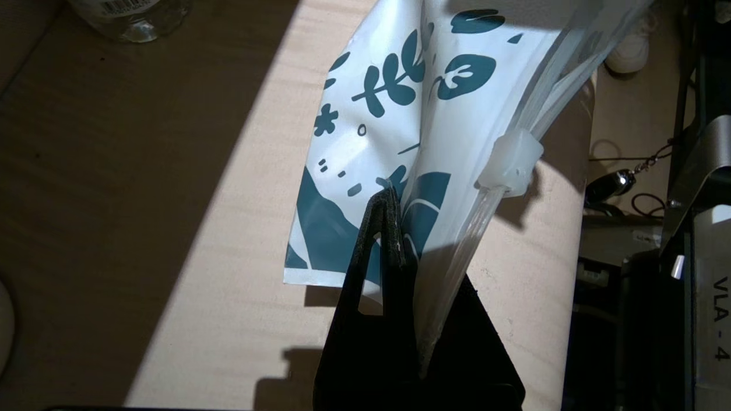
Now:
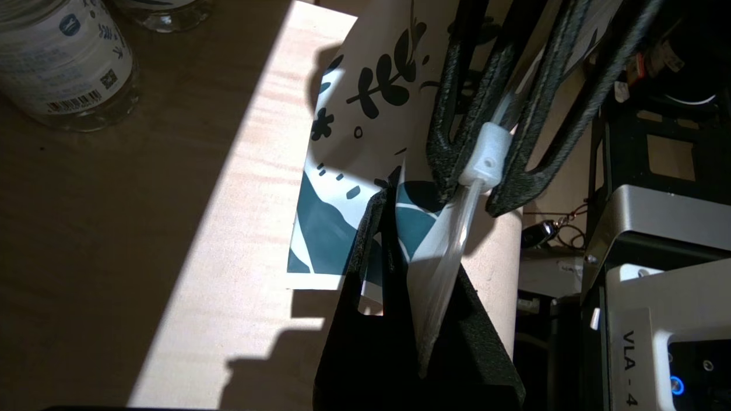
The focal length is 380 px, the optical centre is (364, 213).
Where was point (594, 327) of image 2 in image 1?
[676, 276]
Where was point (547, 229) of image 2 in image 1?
[621, 179]
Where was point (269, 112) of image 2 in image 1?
[314, 21]
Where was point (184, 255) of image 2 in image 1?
[228, 157]
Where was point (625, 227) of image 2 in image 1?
[722, 162]
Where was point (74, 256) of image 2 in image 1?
[128, 155]
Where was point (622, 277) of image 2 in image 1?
[714, 219]
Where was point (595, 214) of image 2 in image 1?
[683, 153]
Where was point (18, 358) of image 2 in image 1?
[81, 243]
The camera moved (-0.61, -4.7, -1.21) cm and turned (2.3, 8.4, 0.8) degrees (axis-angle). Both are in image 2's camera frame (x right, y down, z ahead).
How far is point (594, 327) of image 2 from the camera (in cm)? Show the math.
In image 1: (676, 276)
Lens distortion: small
Without the rotation = (676, 276) rotated by (-2.3, -8.4, -0.8) degrees = (595, 281)
Disparity in y = 281 - 327 = -46 px
Pixels from centre = 281 - 213 = 68 px
Depth = (focal length × move down - pixels from centre × move ahead) / disparity = (380 × (-4.7) - 68 × (-1.21)) / (-46) = (-1786 - (-82.28)) / (-46) = -1703.72 / (-46) = 37.0 cm
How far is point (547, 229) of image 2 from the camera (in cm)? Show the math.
In image 1: (621, 179)
Lens distortion: small
Without the rotation = (621, 179) rotated by (-2.3, -8.4, -0.8) degrees = (546, 194)
Disparity in y = 194 - 229 = -35 px
Pixels from centre = 194 - 213 = -19 px
Depth = (focal length × move down - pixels from centre × move ahead) / disparity = (380 × (-4.7) - (-19) × (-1.21)) / (-35) = (-1786 - 22.99) / (-35) = -1808.99 / (-35) = 51.7 cm
